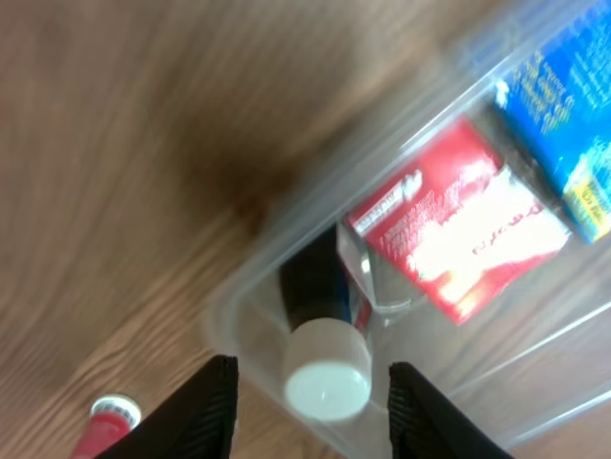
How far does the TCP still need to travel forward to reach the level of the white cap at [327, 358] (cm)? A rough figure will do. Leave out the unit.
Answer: 3
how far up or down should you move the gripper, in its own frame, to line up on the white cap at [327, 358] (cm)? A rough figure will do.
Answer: down: 2
